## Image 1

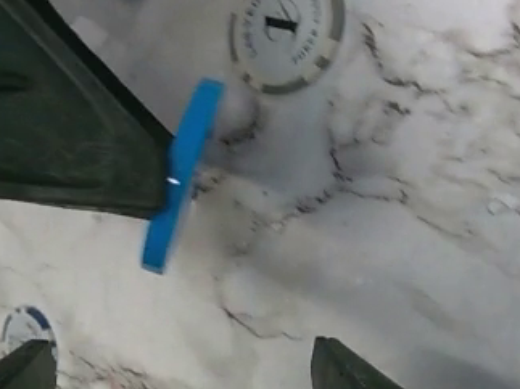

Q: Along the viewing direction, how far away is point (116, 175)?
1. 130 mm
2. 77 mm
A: 1. 130 mm
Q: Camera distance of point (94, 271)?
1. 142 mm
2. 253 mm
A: 2. 253 mm
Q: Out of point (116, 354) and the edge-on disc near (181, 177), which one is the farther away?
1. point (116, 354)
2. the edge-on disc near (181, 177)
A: 1. point (116, 354)
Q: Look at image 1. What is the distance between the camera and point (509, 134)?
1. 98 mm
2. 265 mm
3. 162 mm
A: 3. 162 mm
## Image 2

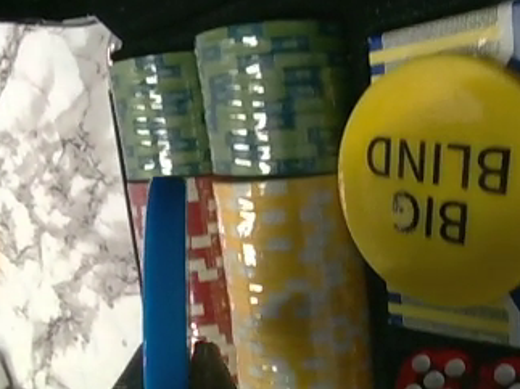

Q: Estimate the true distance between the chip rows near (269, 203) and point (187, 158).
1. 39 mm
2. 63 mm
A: 1. 39 mm
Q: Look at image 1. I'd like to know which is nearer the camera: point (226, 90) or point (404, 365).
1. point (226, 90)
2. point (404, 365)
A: 2. point (404, 365)
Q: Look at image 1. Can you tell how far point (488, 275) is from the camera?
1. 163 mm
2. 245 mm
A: 1. 163 mm
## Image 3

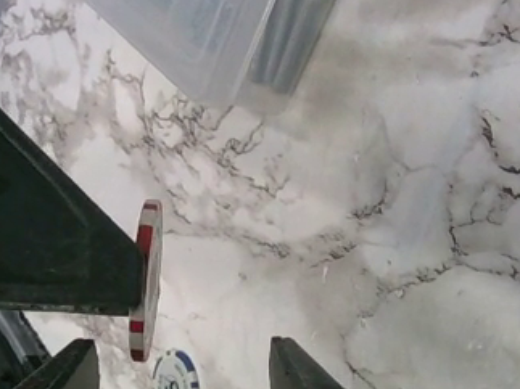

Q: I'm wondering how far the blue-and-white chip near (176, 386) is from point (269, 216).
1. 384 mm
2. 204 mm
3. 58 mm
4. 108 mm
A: 4. 108 mm
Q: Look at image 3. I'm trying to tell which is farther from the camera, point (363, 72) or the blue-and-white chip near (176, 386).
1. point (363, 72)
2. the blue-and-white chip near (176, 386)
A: 2. the blue-and-white chip near (176, 386)
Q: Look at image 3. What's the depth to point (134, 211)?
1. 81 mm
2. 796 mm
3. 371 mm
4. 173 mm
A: 3. 371 mm
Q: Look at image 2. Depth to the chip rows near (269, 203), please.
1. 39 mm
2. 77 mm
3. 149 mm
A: 3. 149 mm
